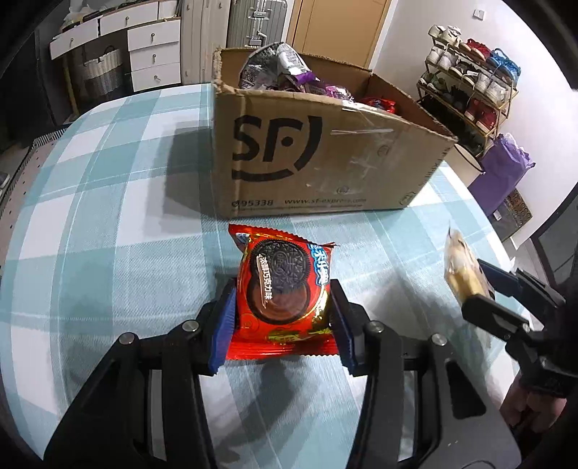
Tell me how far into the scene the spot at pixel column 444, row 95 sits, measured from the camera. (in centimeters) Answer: 99.6 cm.
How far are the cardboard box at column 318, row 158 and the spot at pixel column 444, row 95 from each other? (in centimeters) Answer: 160.4 cm.
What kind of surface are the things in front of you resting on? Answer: A table with a blue and white checked cloth
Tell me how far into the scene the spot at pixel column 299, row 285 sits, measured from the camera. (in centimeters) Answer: 10.7 cm.
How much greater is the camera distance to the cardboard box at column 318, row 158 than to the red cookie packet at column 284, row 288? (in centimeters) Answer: 3.4 cm.
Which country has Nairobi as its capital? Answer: Kenya
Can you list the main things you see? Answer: I see a red snack packet, a cardboard box holding some wrapped items, a checked tablecloth, a second gripper holding a packet, a shoe rack, a suitcase and white drawers.
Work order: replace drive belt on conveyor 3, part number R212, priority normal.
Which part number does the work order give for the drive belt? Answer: R212
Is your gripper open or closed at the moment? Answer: Partly open, around a packet
